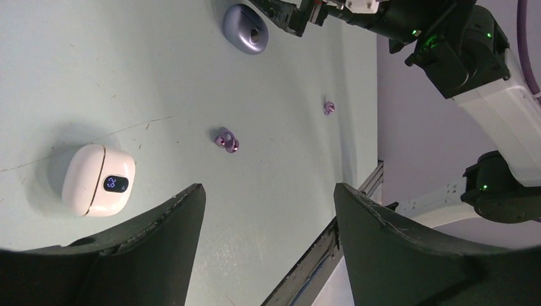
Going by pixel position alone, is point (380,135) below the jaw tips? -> no
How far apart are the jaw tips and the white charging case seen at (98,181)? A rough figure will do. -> 13 centimeters
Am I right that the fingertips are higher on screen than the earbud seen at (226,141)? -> no
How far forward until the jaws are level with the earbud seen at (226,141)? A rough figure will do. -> 14 centimeters
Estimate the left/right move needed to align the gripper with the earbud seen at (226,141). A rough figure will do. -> left: 5 centimeters
